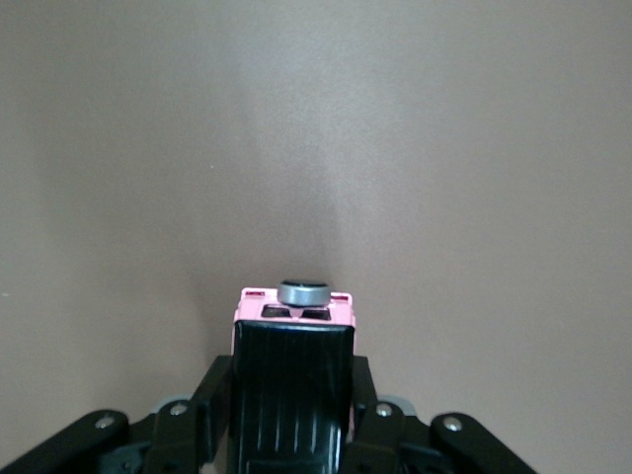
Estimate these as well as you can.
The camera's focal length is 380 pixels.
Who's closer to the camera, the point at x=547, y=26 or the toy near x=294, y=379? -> It's the toy near x=294, y=379.
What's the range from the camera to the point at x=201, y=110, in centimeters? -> The depth is 18.7 cm.
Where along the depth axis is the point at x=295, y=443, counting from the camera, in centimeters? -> 13.4 cm, roughly.
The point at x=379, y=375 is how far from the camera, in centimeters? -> Maybe 19.1 cm.
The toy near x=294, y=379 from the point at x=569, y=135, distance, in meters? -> Somewhere around 0.185 m.
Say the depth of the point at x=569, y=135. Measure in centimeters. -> It's about 19.8 cm away.
